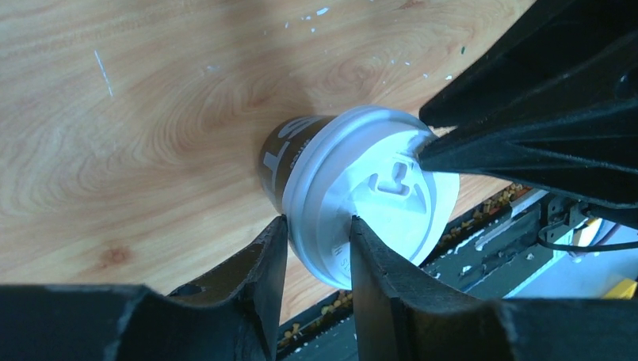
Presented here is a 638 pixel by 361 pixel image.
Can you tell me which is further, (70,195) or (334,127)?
(70,195)

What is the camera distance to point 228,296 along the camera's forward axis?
6.7 centimetres

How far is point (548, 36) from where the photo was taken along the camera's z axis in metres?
0.117

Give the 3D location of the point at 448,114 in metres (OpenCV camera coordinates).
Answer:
(0.059, -0.030, 0.156)

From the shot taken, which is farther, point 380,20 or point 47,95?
point 380,20

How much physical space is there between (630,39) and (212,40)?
0.183 metres

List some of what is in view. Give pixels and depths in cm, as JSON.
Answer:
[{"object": "wooden table", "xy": [138, 109], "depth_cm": 18.8}, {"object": "black rail", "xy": [487, 229], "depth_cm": 37.0}, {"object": "small dark brown cup", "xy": [284, 153], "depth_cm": 18.4}, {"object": "round white lid", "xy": [376, 188], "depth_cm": 14.2}]

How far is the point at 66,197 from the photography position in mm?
184

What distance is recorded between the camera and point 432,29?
0.263 m

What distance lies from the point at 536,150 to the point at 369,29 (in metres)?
0.158

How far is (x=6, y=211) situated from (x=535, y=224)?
490 mm

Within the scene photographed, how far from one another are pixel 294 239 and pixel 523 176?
3.84 inches

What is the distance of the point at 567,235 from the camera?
45.4 cm

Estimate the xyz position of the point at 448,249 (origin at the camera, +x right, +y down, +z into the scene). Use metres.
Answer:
(0.134, 0.072, 0.353)

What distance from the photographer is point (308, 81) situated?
0.229 metres

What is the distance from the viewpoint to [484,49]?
11.56 inches

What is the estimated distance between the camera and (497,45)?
0.129 meters

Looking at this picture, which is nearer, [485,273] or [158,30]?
[158,30]
